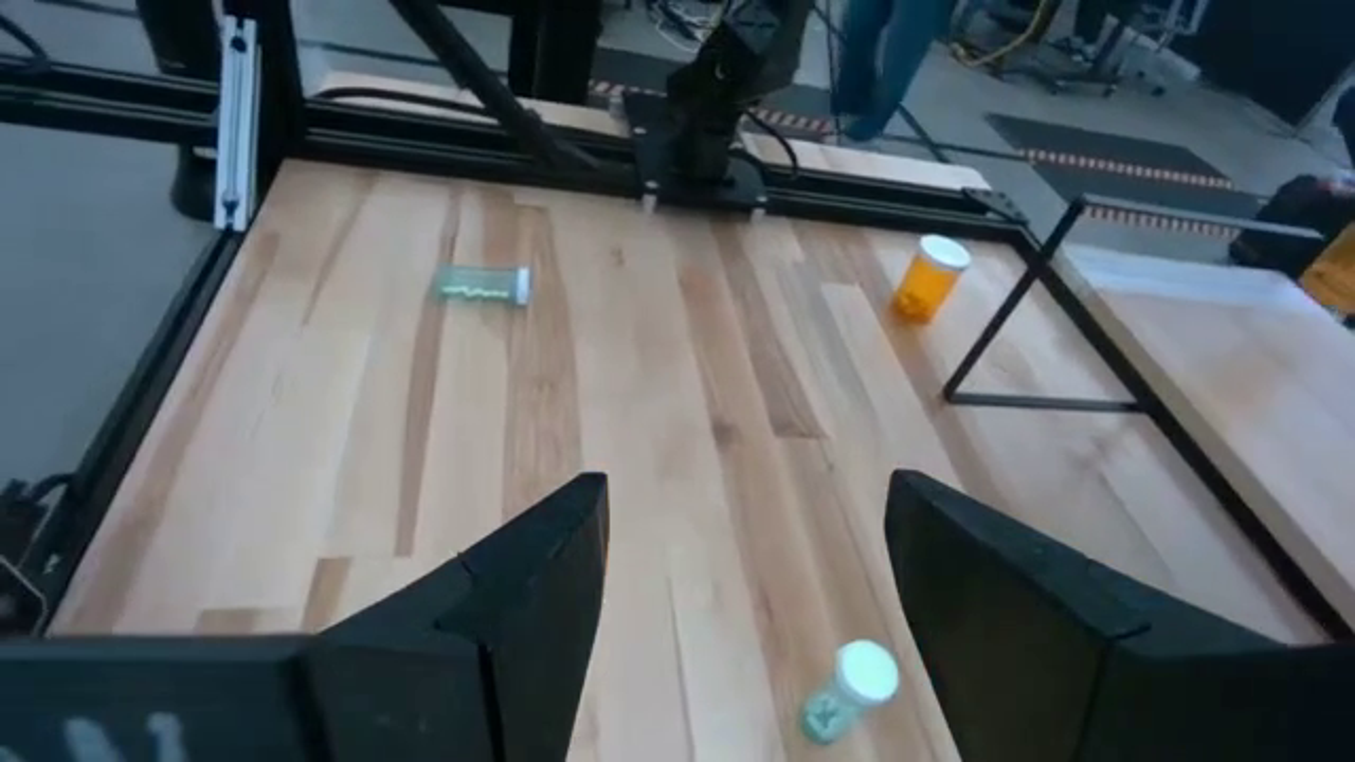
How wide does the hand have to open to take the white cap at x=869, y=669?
2.8 centimeters
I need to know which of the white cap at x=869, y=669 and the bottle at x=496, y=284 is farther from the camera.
the bottle
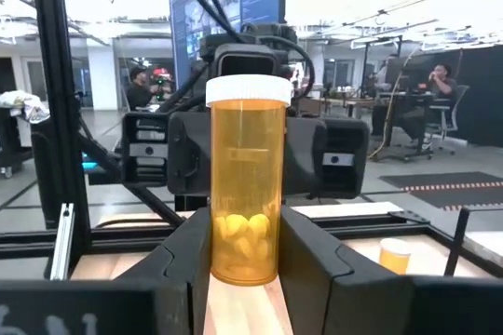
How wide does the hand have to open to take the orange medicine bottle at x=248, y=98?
2.1 centimeters
